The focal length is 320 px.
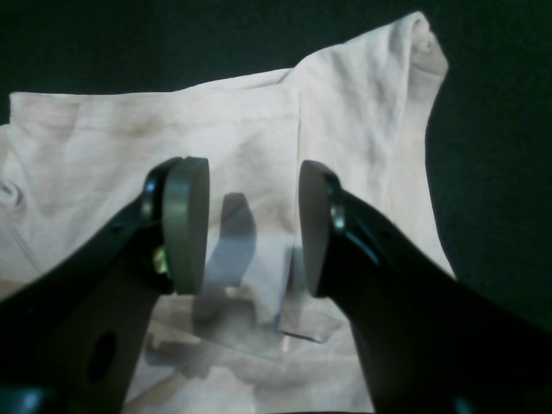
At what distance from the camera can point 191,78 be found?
177 millimetres

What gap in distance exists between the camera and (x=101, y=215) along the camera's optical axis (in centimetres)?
16.4

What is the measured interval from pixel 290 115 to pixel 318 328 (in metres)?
0.111

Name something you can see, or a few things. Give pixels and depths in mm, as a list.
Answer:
- flat T-shirt [111,144]: 169 mm

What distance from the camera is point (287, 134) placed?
168mm

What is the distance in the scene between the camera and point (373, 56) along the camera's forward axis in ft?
0.559

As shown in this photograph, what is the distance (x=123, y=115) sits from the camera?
17.7cm

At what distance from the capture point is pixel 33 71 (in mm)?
180

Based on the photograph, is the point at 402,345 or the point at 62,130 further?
the point at 62,130

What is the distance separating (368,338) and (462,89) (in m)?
0.153

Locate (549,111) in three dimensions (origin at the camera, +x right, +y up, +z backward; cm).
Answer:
(14.0, 4.9, -17.2)

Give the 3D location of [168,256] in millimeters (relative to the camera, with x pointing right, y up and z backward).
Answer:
(-29, -13, -82)

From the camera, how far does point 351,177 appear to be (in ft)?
0.564

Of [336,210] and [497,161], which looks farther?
[497,161]

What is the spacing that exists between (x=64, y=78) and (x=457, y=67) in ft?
0.731

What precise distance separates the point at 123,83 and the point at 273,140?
0.318ft

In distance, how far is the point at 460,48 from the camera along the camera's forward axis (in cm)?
17.1
